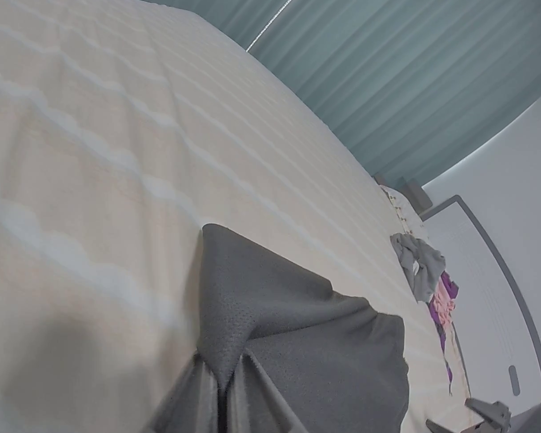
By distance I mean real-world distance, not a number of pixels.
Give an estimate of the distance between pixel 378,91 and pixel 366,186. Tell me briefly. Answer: 846 millimeters
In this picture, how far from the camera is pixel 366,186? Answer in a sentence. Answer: Pixel 366,186 sits about 1012 millimeters away.
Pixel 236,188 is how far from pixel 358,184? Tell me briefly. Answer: 708 millimeters or so.
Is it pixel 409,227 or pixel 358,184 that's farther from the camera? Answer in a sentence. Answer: Pixel 409,227 is deeper.
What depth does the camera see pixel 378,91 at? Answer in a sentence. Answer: It's about 1405 millimeters away.
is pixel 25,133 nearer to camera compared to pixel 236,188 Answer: yes
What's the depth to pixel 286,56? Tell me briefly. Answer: 1285 millimeters or so.
